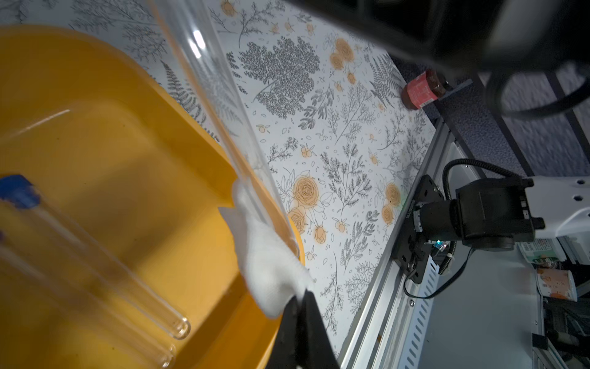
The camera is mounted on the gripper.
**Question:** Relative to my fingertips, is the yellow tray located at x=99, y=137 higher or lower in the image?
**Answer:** Higher.

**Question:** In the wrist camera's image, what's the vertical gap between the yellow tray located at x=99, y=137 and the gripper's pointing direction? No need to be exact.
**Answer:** Up: 0.04 m.

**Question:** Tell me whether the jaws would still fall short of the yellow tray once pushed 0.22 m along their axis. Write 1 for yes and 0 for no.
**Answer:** 0

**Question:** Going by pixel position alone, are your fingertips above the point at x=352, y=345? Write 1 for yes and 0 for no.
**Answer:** 1.

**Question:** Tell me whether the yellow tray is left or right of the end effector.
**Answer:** Left.

